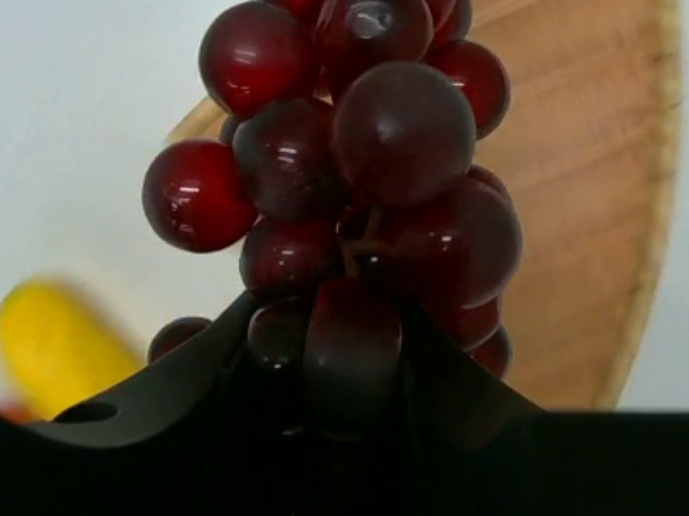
**Question:** Which is nearer to us in this shot, the surface at (136, 323) or the grapes located at (361, 147)? Return JSON.
**Answer:** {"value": "grapes located at (361, 147)"}

**Question:** Check whether the camera can see a bowl. Return JSON.
**Answer:** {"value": true}

**Question:** Point to a yellow banana-like fruit, then give the depth in inches. Return JSON.
**Answer:** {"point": [63, 344], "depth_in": 13.0}

